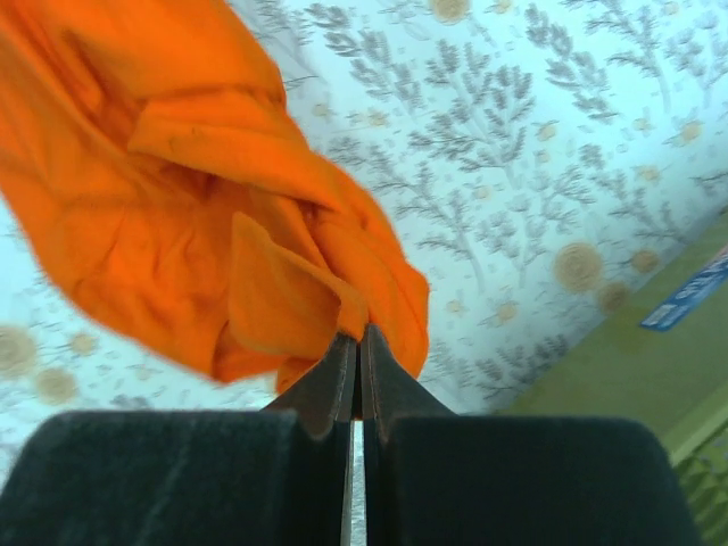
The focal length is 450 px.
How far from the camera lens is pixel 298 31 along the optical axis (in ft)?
1.052

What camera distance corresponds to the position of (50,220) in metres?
0.290

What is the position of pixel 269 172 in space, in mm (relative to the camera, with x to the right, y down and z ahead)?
(-45, -50, 211)

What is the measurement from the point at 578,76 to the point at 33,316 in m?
0.444

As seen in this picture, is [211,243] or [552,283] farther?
[552,283]

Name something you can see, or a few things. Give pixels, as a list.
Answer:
- t-shirt (193, 216)

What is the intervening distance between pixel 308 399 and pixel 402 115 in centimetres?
28.7

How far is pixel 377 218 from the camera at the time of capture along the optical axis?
249 mm

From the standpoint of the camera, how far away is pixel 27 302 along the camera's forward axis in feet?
1.057

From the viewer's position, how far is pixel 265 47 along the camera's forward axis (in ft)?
1.050

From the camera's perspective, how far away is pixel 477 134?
335mm

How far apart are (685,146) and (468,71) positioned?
0.183 metres

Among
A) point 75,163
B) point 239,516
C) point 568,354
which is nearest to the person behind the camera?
point 239,516

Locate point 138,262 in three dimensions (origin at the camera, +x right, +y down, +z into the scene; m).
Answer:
(-0.148, -0.010, 0.291)

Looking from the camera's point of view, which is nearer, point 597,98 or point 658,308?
point 658,308

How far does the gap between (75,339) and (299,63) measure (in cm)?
26.1

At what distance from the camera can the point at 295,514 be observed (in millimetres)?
40

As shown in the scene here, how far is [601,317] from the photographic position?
13.89 inches
